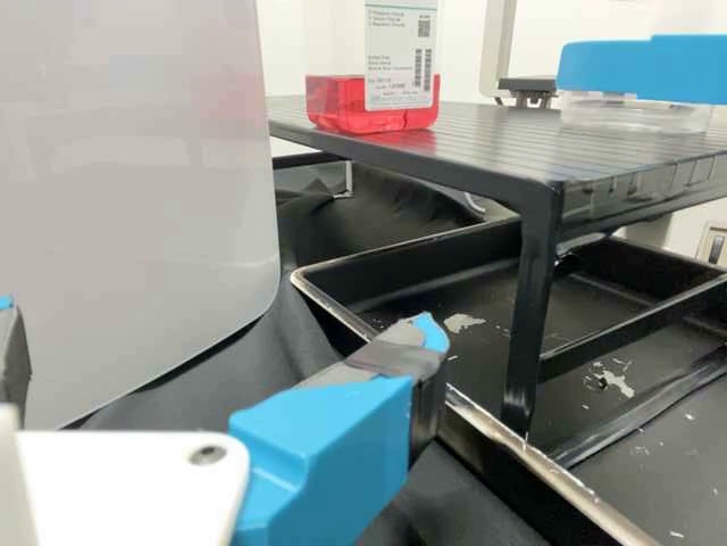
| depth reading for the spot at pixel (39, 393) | 25.7 centimeters. |
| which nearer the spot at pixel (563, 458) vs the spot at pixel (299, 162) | The spot at pixel (563, 458). |
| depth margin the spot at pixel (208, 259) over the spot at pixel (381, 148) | 4.9 centimeters. |
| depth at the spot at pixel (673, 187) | 22.3 centimeters. |
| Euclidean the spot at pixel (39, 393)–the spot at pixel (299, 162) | 54.3 centimeters. |
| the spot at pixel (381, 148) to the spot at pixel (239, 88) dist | 10.5 centimeters. |
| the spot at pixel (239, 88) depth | 31.5 centimeters. |
